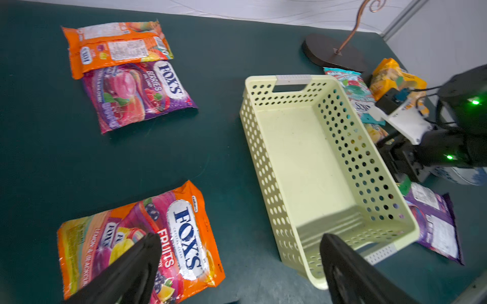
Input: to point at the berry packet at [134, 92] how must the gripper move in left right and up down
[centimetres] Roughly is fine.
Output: 18 centimetres to the left / 4 centimetres up
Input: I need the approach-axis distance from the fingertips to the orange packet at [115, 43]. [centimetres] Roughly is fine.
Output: 30 centimetres
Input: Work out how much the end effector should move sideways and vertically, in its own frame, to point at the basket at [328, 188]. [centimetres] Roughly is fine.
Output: 17 centimetres to the right / 13 centimetres down
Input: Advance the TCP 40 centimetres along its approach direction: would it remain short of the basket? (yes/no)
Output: no
